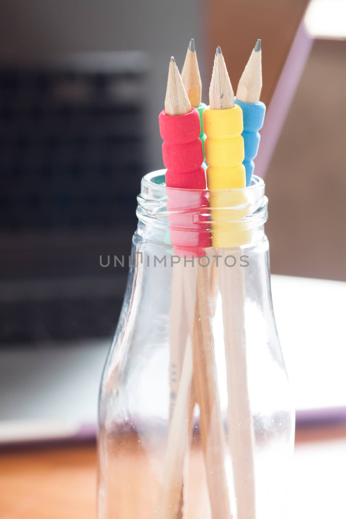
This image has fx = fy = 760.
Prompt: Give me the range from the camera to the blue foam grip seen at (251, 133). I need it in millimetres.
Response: 227 mm.

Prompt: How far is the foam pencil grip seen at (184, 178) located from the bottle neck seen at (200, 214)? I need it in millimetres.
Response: Approximately 11 mm.

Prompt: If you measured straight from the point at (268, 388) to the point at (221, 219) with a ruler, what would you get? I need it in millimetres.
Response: I get 59 mm.

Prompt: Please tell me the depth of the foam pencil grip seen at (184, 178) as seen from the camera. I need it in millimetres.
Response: It's 217 mm away.

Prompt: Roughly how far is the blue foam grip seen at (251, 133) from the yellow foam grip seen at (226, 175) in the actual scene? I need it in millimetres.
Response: Straight line: 19 mm.

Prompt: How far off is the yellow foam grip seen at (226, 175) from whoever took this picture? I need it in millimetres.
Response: The depth is 217 mm.

